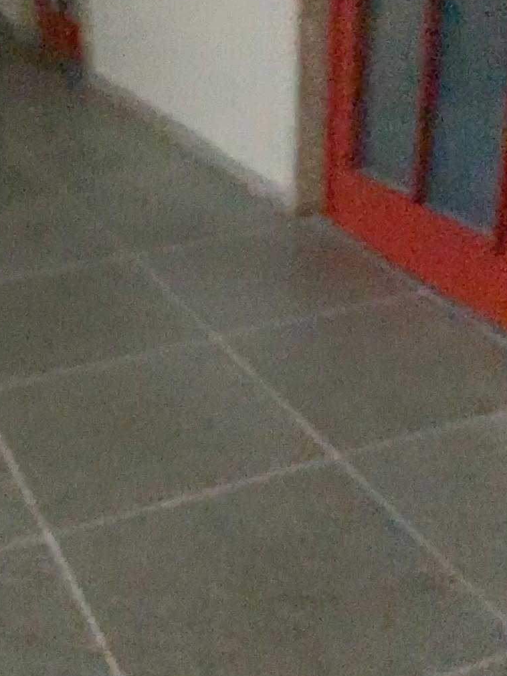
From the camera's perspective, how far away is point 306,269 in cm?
347

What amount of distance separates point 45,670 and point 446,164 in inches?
88.2

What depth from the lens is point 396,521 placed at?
226cm

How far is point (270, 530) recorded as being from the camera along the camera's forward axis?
2.24m

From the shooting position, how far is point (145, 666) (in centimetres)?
188

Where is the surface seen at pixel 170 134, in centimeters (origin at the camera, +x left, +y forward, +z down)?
(37, 478, -90)

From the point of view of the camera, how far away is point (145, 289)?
333 centimetres

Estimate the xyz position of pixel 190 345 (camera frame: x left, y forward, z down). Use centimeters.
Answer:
(17, 299, 2)

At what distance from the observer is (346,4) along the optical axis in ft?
11.5

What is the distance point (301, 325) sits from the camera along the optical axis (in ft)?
10.2

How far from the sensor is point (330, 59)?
3.59 m

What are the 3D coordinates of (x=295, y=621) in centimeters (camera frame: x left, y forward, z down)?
(-8, 198, 52)

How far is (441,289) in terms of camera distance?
3245 millimetres

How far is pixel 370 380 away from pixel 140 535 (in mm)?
845
